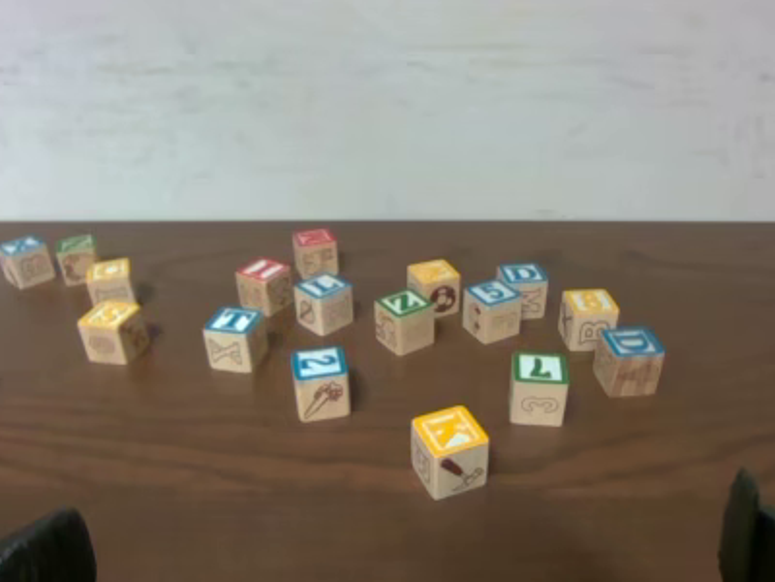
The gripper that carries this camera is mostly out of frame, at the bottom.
tool tip to the cube at 448,435: 21.8 cm
